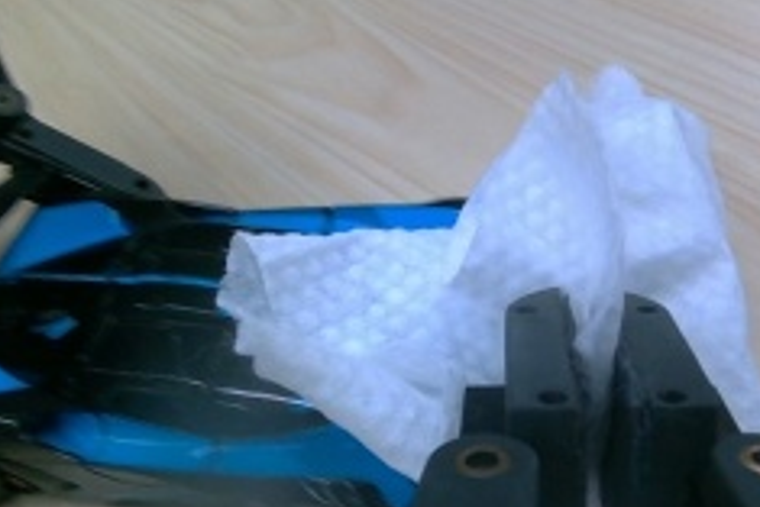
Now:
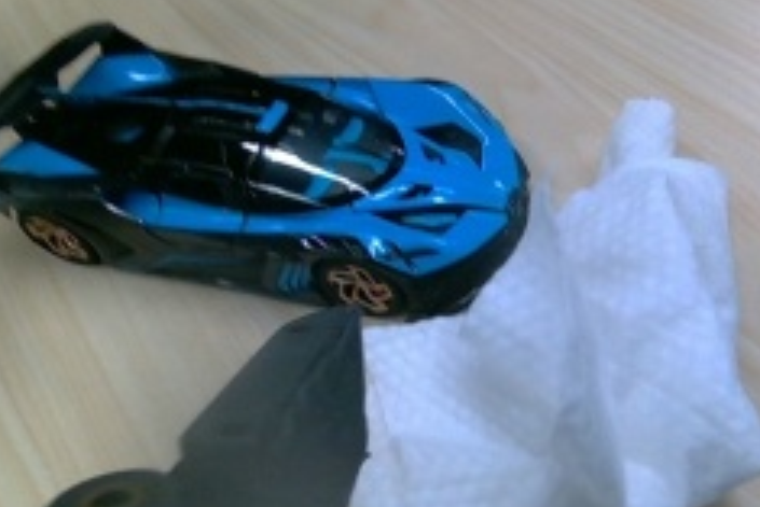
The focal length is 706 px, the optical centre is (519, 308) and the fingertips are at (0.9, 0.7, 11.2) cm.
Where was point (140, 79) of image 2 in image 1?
[83, 238]
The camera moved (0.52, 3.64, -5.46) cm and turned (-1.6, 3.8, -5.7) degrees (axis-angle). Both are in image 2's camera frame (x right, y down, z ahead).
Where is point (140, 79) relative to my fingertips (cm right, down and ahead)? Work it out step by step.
Same point in image 1: (83, 238)
Lens distortion: small
Corrected for the turn = (83, 238) rotated by (1.6, -3.8, 5.7) degrees = (24, 167)
Parallax in x = 24 - 140 = -116 px
Pixels from centre = 24 - 519 = -495 px
Depth = (focal length · move right - pixels from centre · move ahead) / parallax = (706 · 0.52 - (-495) · (-5.46)) / (-116) = (367.12 - 2702.7) / (-116) = -2335.58 / (-116) = 20.1 cm
Right of the camera = (x - centre x) · depth / focal length = (140 - 519) · 20.1 / 706 = -10.8 cm
Down from the camera = (y - centre y) · depth / focal length = (79 - 308) · 20.1 / 706 = -6.5 cm
From the fingertips = (right, down, depth) - fingertips = (-10.8, -6.5, 20.1) - (0.9, 0.7, 11.2) = (-11.7, -7.2, 8.9) cm
Between the fingers? no
